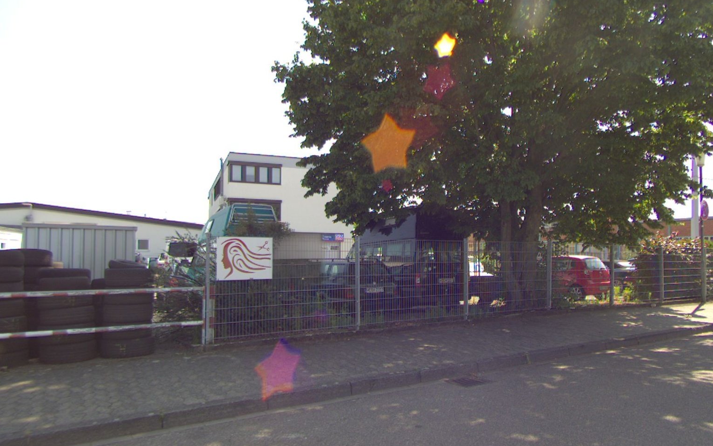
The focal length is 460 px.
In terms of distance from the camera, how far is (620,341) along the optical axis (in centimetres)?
799

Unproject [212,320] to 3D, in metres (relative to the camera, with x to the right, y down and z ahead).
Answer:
(-2.33, 1.51, 7.33)

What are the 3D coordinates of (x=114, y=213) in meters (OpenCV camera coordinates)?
(-21.26, -0.76, 40.09)

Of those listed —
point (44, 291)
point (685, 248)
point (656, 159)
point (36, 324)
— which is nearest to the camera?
point (44, 291)

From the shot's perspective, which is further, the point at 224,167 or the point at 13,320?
the point at 224,167

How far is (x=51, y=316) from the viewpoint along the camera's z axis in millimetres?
5632

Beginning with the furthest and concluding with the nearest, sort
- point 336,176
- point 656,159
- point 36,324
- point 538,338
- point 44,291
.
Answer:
point 336,176 > point 656,159 > point 538,338 > point 36,324 > point 44,291

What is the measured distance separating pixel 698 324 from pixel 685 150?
4.19 m

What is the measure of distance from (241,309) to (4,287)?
2.90m

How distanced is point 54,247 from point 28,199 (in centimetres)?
3538

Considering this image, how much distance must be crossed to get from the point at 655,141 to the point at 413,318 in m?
7.76

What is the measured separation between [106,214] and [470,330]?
131 feet

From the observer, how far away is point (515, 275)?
465 inches

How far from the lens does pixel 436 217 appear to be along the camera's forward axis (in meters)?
12.2

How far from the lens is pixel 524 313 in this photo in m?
9.78

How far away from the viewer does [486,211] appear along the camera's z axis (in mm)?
11425

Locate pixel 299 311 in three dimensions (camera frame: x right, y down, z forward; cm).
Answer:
(-103, 152, 818)

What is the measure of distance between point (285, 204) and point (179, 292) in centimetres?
3967

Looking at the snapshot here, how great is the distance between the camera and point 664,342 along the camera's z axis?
771cm

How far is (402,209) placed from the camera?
9945 millimetres

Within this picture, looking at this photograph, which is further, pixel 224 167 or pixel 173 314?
pixel 224 167

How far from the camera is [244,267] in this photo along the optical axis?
673cm
